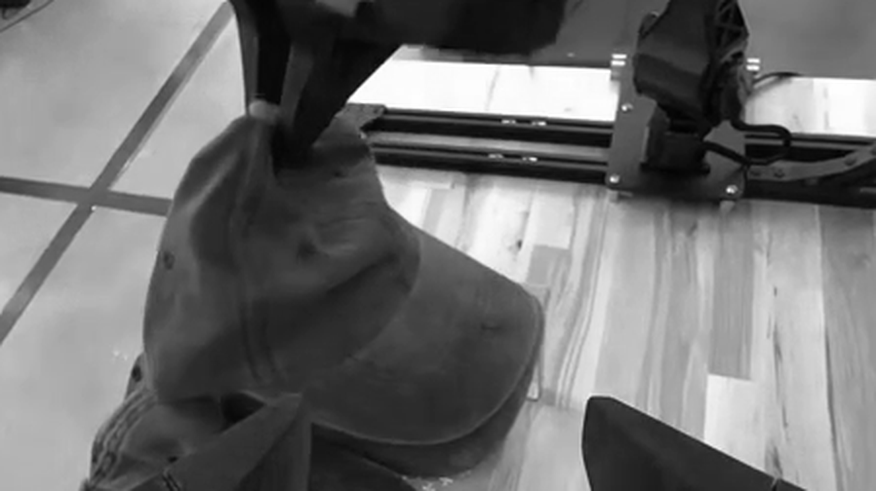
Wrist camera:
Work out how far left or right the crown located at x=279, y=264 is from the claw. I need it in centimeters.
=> left by 6.3 centimetres
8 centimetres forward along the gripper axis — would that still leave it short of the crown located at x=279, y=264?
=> yes
